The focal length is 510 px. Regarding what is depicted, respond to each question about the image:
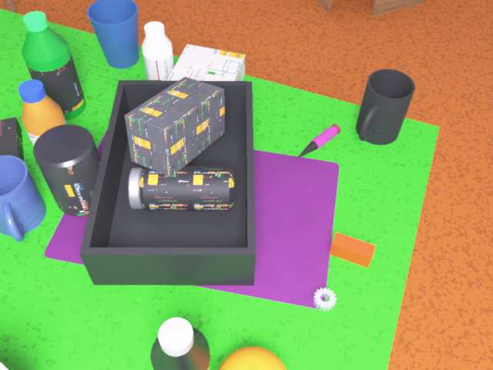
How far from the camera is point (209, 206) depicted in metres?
0.669

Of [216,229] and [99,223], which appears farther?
[216,229]

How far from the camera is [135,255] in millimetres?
578

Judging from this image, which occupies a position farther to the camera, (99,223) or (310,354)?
(99,223)

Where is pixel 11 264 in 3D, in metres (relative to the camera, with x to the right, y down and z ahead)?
(-0.300, 0.102, 0.650)

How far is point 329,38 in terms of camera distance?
212.8 cm

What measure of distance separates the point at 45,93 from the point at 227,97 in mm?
263

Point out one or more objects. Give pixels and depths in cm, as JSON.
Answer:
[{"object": "block", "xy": [352, 250], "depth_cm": 64.3}, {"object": "mug", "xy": [18, 200], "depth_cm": 63.4}]

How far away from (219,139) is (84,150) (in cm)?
22.8

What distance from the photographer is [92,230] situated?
1.954ft

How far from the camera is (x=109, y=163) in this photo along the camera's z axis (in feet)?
2.208

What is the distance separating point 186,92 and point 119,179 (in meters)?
0.160

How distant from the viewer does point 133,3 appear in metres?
0.848

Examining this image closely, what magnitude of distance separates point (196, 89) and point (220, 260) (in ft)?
0.813

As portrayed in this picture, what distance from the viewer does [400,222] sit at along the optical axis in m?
0.701

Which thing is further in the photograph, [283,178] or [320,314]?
[283,178]

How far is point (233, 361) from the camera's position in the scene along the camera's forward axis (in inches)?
20.21

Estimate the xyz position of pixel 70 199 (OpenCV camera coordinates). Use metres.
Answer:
(-0.229, 0.019, 0.662)
